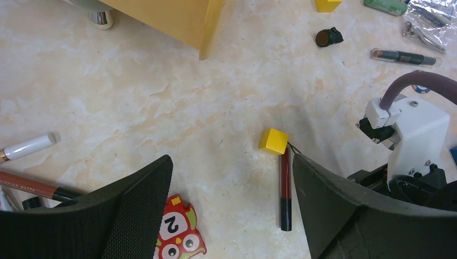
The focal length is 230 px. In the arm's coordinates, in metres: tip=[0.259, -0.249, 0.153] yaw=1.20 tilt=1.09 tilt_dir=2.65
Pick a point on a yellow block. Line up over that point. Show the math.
Yellow block: at (274, 141)
Going straight down, the gripper lands at: (206, 168)
Error right in the picture ≈ 0.077 m
Error up in the picture ≈ 0.031 m
Picture right, in the arm's axes = (cos(yaw), sin(yaw)) = (cos(1.20), sin(1.20)) = (0.362, 0.932)
Picture up, in the arm's axes = (-sin(yaw), cos(yaw)) = (-0.932, 0.362)
Move = error right × picture right + error up × picture up = 0.077 × (0.362, 0.932) + 0.031 × (-0.932, 0.362) = (-0.001, 0.083) m
New position = tip + move = (0.259, -0.249) + (-0.001, 0.083) = (0.258, -0.166) m
Length of the move = √((-0.001)² + 0.083²) = 0.083 m
Lined up to begin with (within 0.02 m)? 0.083 ≥ 0.02, so no
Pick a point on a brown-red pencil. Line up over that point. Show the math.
Brown-red pencil: at (32, 186)
Going straight down, the gripper lands at: (206, 168)
Error right in the picture ≈ -0.175 m
Error up in the picture ≈ -0.022 m
Picture right, in the arm's axes = (cos(yaw), sin(yaw)) = (cos(1.20), sin(1.20)) = (0.362, 0.932)
Picture up, in the arm's axes = (-sin(yaw), cos(yaw)) = (-0.932, 0.362)
Move = error right × picture right + error up × picture up = -0.175 × (0.362, 0.932) + (-0.022) × (-0.932, 0.362) = (-0.043, -0.171) m
New position = tip + move = (0.259, -0.249) + (-0.043, -0.171) = (0.216, -0.420) m
Length of the move = √((-0.043)² + (-0.171)²) = 0.176 m
Lined up to begin with (within 0.02 m)? 0.176 ≥ 0.02, so no
